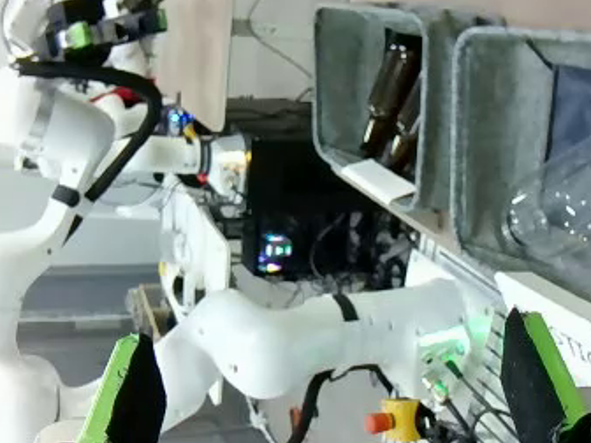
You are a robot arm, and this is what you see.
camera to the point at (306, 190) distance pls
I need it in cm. 252.0 centimetres
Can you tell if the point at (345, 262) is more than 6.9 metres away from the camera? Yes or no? No
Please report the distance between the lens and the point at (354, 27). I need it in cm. 87.7 centimetres
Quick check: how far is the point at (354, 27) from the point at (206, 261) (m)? 1.511 metres
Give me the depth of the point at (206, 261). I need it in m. 2.273 metres
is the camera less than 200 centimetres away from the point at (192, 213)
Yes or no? No
